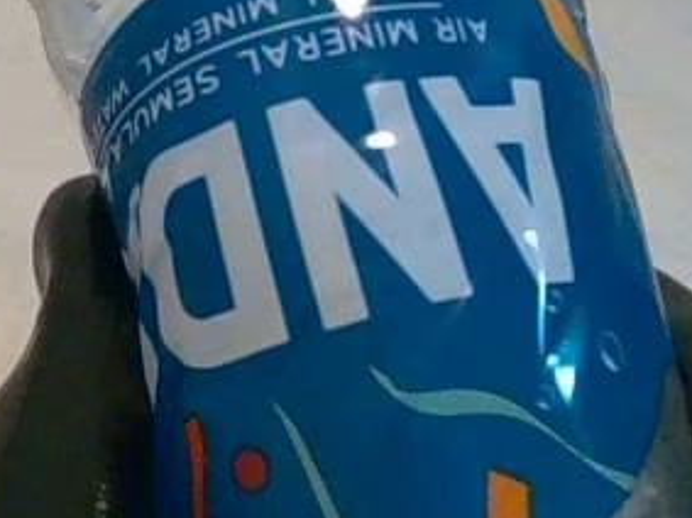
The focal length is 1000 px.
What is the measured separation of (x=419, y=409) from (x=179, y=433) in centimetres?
1.7

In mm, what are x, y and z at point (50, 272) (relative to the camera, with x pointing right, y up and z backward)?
(-24, -1, -80)

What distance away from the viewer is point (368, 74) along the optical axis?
0.068 metres

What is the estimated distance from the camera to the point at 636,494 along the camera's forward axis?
6.9 centimetres

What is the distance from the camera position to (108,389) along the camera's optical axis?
0.224 ft

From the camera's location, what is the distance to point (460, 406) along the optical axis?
64 millimetres

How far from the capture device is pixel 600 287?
0.232 feet

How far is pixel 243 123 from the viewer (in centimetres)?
6.9

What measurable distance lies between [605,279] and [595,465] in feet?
0.042

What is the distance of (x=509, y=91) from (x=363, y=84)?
0.011 m

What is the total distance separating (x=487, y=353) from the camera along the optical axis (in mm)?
65

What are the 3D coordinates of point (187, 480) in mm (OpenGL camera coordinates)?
(-11, -15, -69)

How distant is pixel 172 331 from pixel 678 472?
0.120 feet

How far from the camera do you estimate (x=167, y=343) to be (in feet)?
0.232

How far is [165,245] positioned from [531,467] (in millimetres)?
29

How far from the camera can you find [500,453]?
0.064 metres

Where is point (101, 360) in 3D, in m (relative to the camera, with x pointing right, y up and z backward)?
(-0.017, -0.007, -0.070)
